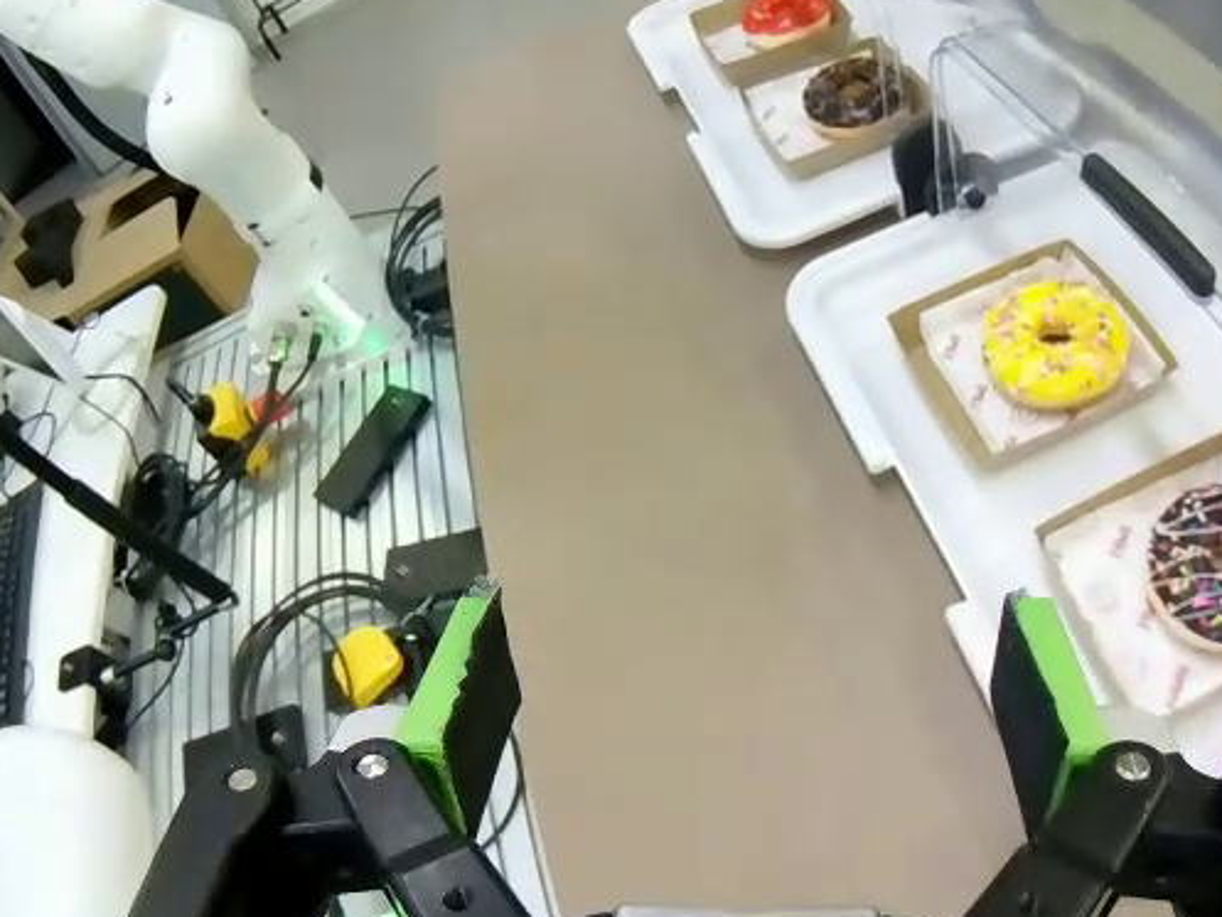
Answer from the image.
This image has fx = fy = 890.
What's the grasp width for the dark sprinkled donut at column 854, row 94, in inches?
3.2 inches.
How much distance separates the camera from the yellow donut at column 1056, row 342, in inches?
21.4 inches.
